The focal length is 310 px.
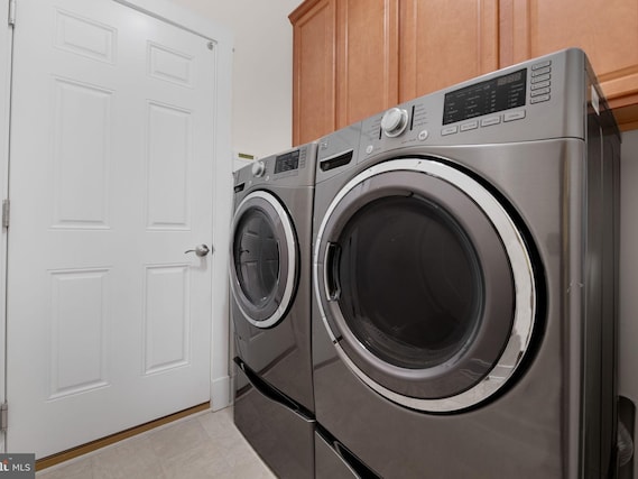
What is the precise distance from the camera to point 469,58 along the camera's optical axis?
1.13m

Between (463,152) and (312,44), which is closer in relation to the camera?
(463,152)

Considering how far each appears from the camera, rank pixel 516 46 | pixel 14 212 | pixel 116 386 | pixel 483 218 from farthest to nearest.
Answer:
pixel 116 386 > pixel 14 212 > pixel 516 46 > pixel 483 218

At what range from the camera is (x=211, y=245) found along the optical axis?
170 centimetres

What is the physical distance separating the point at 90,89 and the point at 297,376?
151 cm

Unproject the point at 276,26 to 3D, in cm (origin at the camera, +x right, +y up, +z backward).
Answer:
(-27, 136, -195)

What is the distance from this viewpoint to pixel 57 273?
1.29 meters

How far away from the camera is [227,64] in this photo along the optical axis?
68.3 inches

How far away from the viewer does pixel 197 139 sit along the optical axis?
64.5 inches

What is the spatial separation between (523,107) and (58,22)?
1778mm

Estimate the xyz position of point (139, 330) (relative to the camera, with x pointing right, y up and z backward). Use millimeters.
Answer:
(-879, -445, -1488)

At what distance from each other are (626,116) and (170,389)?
219 cm

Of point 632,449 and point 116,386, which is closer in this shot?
point 632,449

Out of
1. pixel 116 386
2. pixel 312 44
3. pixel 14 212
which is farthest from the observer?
pixel 312 44

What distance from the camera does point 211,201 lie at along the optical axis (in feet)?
5.55

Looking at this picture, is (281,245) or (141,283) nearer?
(281,245)

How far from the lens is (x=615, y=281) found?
3.35ft

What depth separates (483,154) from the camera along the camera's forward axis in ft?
2.03

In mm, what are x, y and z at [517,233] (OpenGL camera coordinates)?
(368, 10, -571)

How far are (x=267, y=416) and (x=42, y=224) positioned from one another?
1230 mm

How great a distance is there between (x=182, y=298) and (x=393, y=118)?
1.39m

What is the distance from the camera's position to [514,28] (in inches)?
40.4

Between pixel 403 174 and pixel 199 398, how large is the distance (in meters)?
1.63
